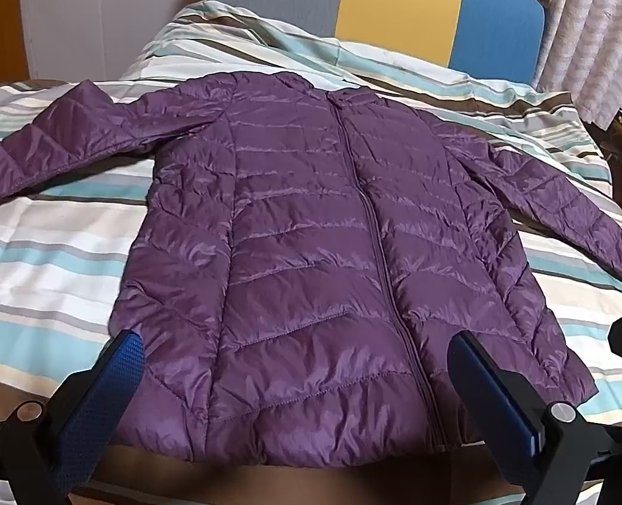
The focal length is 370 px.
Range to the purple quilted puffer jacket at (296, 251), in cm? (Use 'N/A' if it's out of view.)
about 30.9 cm
